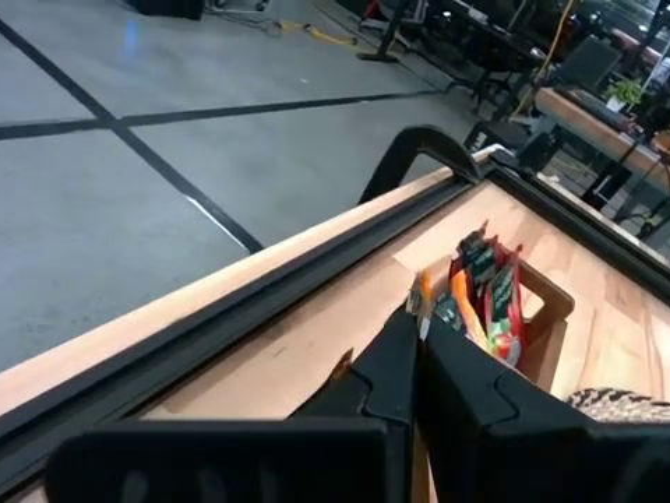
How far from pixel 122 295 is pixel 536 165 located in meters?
1.08

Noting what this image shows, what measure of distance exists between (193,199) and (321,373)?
1.56 m

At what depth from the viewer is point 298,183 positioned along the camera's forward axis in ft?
6.81

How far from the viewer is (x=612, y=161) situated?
1535 millimetres

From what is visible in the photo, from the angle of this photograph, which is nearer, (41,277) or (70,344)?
(70,344)

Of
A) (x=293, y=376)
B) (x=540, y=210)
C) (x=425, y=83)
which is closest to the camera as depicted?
(x=293, y=376)

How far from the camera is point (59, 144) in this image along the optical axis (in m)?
1.62

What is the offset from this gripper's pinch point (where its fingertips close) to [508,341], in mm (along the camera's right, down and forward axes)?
(79, 31, 140)

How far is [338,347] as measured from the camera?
0.25 m

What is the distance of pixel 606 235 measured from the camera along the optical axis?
558 millimetres

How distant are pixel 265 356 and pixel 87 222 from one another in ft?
4.47

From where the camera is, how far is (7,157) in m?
1.47

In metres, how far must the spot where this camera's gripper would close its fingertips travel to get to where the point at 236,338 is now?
0.13

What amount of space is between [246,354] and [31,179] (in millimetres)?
1516

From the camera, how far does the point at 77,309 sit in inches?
45.66

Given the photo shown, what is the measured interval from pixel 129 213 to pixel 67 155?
0.33 metres

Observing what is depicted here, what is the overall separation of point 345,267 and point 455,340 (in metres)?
0.20

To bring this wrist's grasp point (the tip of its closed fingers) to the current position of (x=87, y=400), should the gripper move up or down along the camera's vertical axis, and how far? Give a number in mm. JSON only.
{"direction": "down", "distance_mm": 32}

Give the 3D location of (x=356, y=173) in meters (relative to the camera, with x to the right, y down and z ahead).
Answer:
(0.120, -0.409, 2.395)

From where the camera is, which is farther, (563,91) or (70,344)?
(563,91)

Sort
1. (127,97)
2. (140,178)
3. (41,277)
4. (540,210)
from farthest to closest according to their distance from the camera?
(127,97)
(140,178)
(41,277)
(540,210)

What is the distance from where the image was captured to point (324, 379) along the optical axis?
0.23 metres

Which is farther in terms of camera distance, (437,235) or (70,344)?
(437,235)

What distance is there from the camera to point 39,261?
1.23m

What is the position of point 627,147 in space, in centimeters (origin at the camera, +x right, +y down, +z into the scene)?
(101.5, -36.2, 147.9)

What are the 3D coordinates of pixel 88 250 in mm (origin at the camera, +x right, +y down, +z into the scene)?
(-681, -2, 1317)

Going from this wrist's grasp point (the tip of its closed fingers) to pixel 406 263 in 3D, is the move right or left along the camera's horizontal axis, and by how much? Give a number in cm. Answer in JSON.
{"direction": "right", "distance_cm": 3.6}
